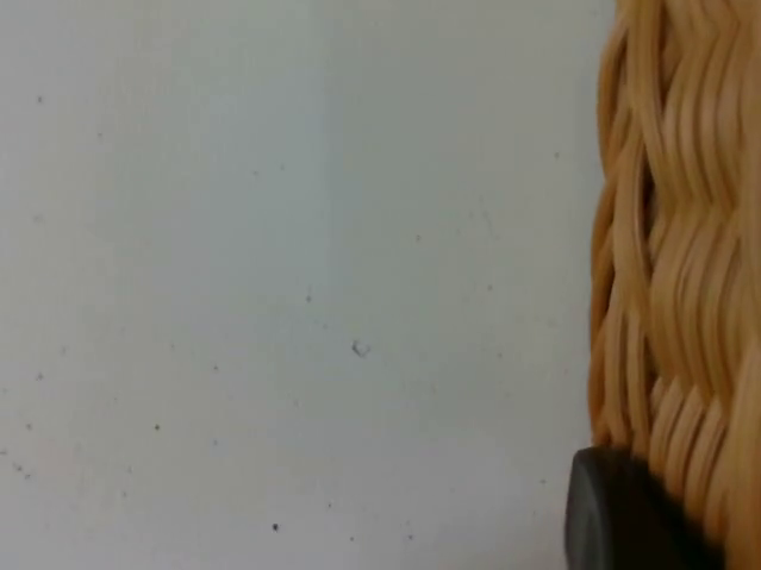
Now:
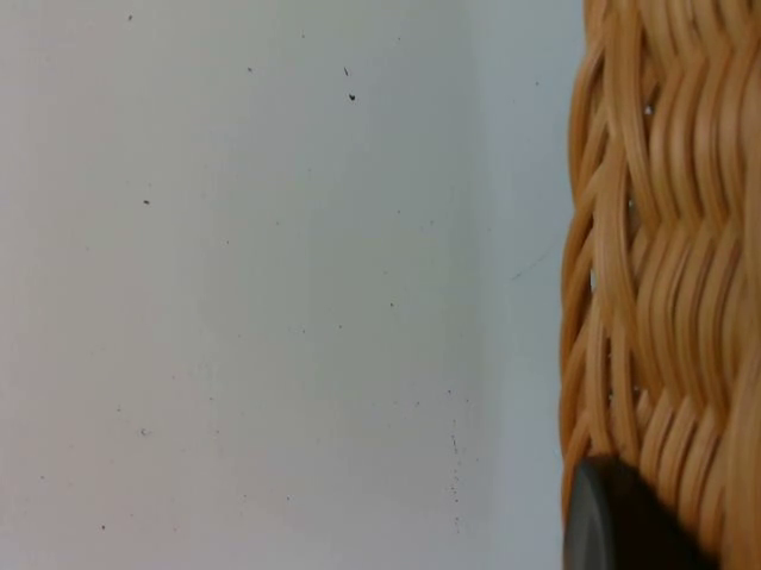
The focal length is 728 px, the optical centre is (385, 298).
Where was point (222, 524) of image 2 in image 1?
[514, 527]
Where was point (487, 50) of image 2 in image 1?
out of view
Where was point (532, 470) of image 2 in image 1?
out of view
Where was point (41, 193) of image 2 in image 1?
out of view
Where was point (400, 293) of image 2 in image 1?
out of view
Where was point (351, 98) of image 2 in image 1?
out of view
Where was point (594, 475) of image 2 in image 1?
on the gripper
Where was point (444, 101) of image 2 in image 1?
out of view
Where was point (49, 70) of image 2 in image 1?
out of view
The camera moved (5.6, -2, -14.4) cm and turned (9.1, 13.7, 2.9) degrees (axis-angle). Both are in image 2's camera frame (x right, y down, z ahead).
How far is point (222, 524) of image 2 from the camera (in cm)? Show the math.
Same point in image 1: (514, 527)
Lens distortion: small
Without the rotation = (514, 527) rotated by (-9.1, -13.7, -2.9) degrees = (356, 655)
Shift in x = 356 - 222 = 134 px
Pixels from centre = 356 - 385 = -29 px
Depth = (focal length · move right - pixels from centre · move ahead) / shift = (728 · 5.6 - (-29) · (-14.4)) / 134 = (4076.8 - 417.6) / 134 = 3659.2 / 134 = 27.3 cm
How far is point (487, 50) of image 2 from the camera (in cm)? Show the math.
Same point in image 1: out of view, so can't triangulate
Depth ≈ 34.6 cm
